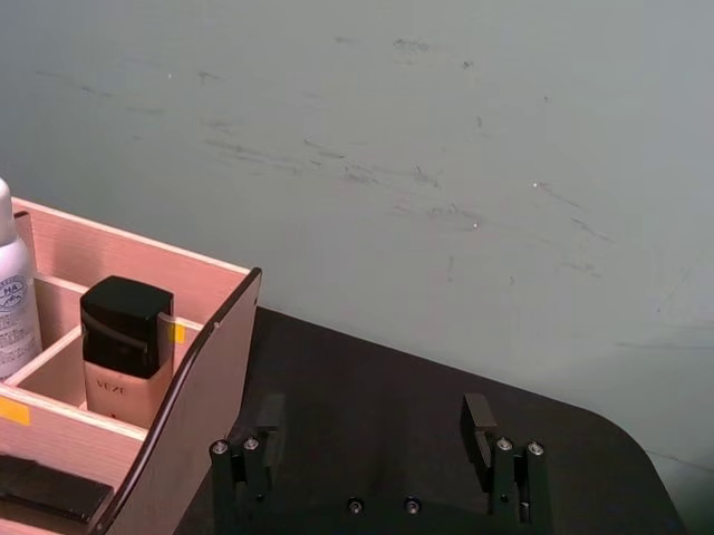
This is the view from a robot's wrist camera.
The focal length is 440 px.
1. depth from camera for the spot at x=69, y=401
The distance from the camera to the spot at x=69, y=401 is 0.256 meters.
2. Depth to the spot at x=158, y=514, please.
From where the picture was taken, the spot at x=158, y=514 is about 0.229 meters away.
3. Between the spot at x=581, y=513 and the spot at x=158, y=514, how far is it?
Measured in 3D, the distance from the spot at x=158, y=514 to the spot at x=581, y=513 is 0.351 meters.
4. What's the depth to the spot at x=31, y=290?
The camera's distance to the spot at x=31, y=290 comes out to 0.225 meters.
